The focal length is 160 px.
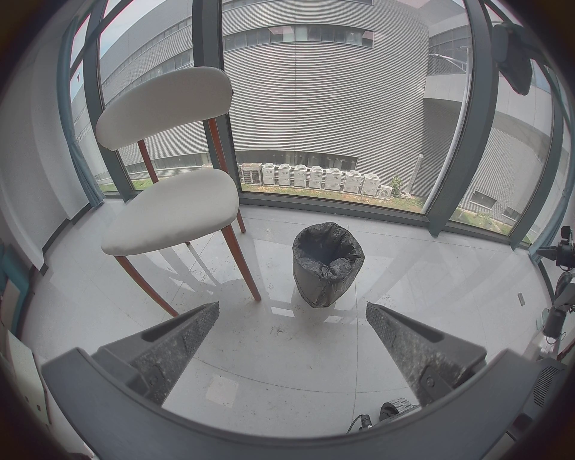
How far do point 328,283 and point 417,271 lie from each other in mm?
628

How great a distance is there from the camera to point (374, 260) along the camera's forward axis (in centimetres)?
72.1

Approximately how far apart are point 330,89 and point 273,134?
382 mm

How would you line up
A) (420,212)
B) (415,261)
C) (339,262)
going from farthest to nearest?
(420,212)
(415,261)
(339,262)

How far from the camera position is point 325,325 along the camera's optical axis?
0.514 meters

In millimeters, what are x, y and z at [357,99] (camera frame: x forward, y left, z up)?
(576, -345, 635)

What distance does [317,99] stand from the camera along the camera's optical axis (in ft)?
2.027

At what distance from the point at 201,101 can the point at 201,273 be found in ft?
2.257

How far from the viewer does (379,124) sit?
62.9cm

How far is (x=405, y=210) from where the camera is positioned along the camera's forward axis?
92.6 centimetres

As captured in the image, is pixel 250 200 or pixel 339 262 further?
pixel 250 200

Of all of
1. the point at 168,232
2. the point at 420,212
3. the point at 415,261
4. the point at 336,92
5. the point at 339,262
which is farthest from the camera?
the point at 420,212

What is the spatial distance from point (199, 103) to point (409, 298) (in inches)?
42.71

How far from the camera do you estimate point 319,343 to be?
18.41 inches

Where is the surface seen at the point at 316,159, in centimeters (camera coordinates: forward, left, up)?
(84.2, -16.9, 40.8)

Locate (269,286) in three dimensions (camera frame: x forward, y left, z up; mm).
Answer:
(634, 71, -238)

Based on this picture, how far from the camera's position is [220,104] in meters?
0.358

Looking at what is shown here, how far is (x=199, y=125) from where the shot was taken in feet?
2.526

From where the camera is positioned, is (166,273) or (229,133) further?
(229,133)

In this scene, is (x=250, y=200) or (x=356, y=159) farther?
(x=250, y=200)

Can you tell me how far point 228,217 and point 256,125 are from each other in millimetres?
725

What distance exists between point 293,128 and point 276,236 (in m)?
0.596

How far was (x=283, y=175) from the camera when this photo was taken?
954 mm
